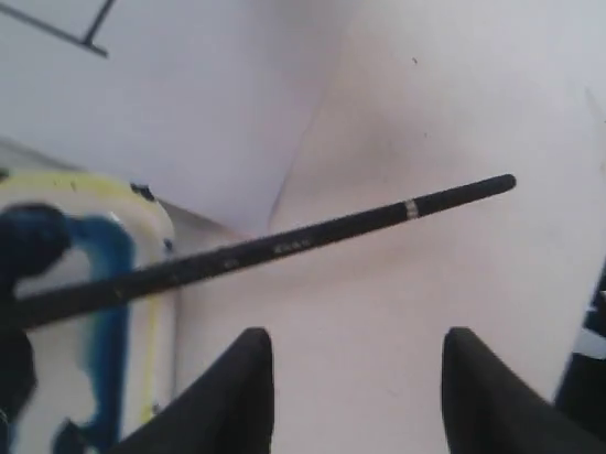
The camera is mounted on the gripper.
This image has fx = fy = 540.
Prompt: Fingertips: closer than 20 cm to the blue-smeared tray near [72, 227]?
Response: yes

